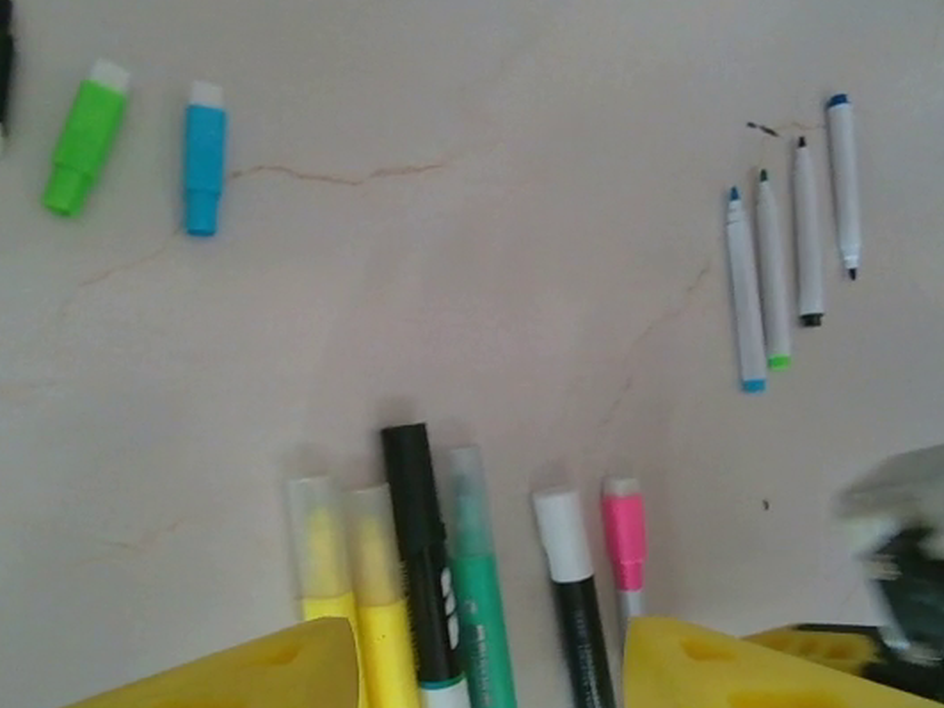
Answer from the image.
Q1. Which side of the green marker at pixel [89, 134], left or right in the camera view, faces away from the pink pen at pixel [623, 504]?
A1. Left.

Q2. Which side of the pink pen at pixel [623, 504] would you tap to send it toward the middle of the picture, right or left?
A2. Right.

